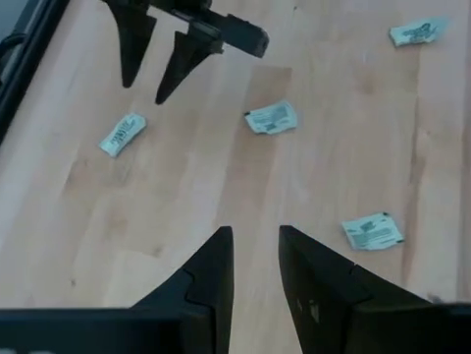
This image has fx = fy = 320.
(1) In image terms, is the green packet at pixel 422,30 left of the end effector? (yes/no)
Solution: No.
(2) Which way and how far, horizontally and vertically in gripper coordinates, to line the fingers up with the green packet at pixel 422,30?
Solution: Right: 22.2 cm, up: 9.4 cm.
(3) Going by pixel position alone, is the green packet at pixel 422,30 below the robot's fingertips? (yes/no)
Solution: No.
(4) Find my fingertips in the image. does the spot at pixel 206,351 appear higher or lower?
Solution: Lower.
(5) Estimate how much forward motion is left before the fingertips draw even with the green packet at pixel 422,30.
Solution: 31.1 cm.
